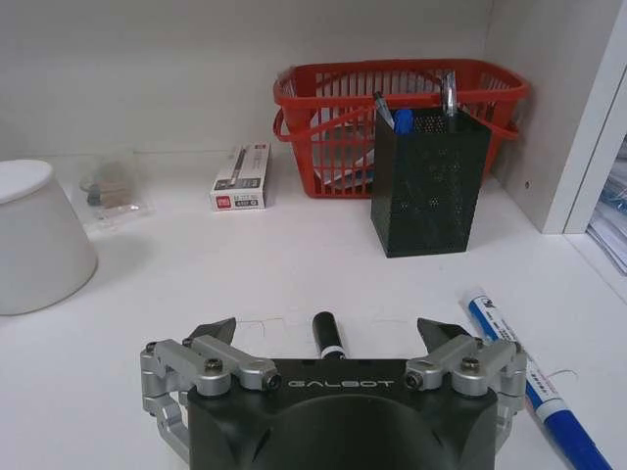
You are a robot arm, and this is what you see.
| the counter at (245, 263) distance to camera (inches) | 13.3 |
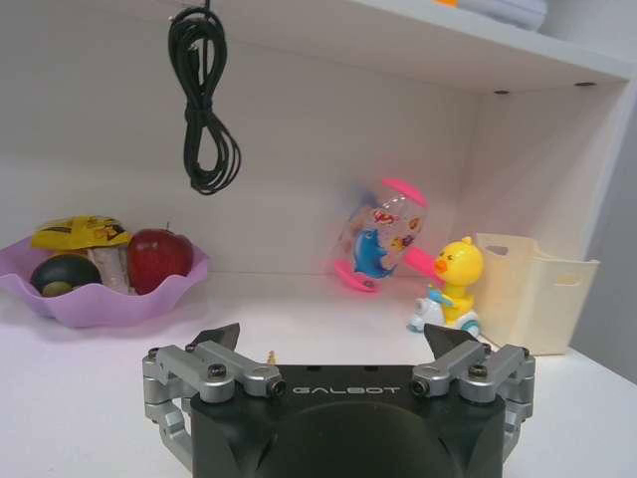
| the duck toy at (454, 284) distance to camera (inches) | 18.5 |
